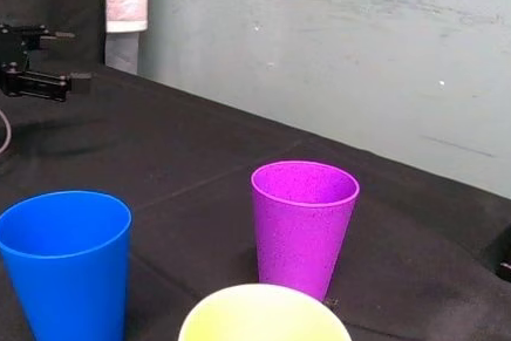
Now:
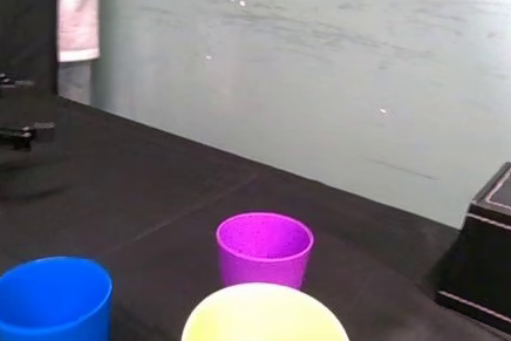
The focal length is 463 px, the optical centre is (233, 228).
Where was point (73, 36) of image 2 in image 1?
[122, 7]
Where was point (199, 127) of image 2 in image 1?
[245, 102]
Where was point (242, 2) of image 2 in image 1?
out of view
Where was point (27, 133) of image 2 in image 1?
[63, 82]
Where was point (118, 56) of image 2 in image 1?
[166, 30]
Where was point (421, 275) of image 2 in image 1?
[479, 248]
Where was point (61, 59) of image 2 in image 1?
[109, 29]
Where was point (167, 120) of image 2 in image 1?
[212, 94]
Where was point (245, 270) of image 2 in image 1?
[282, 215]
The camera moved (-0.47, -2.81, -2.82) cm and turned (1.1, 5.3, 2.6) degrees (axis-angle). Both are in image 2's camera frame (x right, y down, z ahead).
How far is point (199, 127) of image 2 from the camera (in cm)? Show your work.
Match in image 1: (245, 102)
Lens distortion: small
With the camera's turn undone = (245, 102) rotated by (-1.1, -5.3, -2.6) degrees = (197, 112)
Parallax in y = 112 − 127 = -15 px
Pixels from centre = 112 − 228 = -116 px
Depth = (focal length × move down − pixels from centre × move ahead) ÷ parallax = (463 × (-2.81) − (-116) × (-2.82)) ÷ (-15) = (-1301.03 − 327.12) ÷ (-15) = -1628.15 ÷ (-15) = 108.5 cm
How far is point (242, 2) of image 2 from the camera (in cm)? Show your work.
Match in image 1: out of view, so can't triangulate
Depth ≈ 88.7 cm
